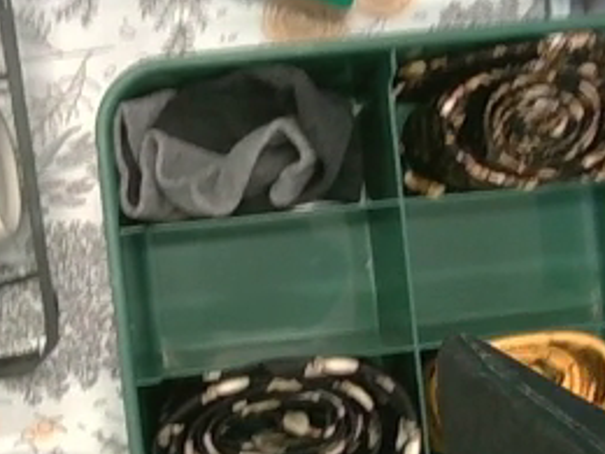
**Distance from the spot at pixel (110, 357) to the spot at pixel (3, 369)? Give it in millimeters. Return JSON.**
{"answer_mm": 57}

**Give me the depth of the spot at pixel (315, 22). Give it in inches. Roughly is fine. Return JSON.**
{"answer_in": 17}

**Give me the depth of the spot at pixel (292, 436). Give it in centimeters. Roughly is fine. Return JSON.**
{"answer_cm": 40}

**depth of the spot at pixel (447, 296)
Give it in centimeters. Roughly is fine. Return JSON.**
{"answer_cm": 45}

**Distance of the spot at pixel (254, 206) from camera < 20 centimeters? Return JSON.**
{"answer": false}

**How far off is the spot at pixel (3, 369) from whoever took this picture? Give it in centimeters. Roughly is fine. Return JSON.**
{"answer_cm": 38}

